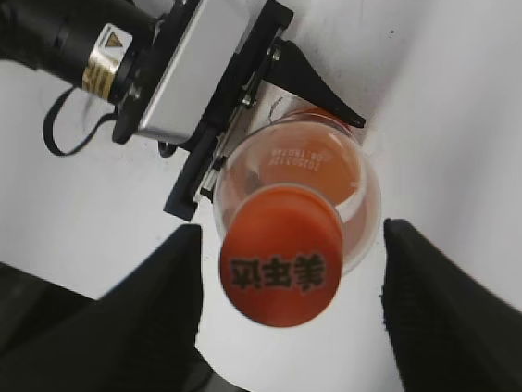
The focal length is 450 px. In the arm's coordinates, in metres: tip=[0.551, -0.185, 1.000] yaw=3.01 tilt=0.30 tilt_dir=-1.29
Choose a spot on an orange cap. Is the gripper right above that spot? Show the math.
Orange cap: pixel (279, 267)
Going straight down, the gripper lands at: (294, 258)
Offset right in the image ≈ -0.002 m
Offset up in the image ≈ 0.005 m
Image right, in the arm's axes = (cos(yaw), sin(yaw)) = (cos(3.01), sin(3.01)) = (-0.991, 0.131)
Image up, in the arm's axes = (-sin(yaw), cos(yaw)) = (-0.131, -0.991)
Move = offset right × image right + offset up × image up = -0.002 × (-0.991, 0.131) + 0.005 × (-0.131, -0.991) = (0.001, -0.005) m
Target = tip + move = (0.551, -0.185) + (0.001, -0.005) = (0.552, -0.190) m
Length of the move = √(0.001² + (-0.005)²) = 0.005 m
Lined up (within 0.02 m)? 0.005 < 0.02, so yes
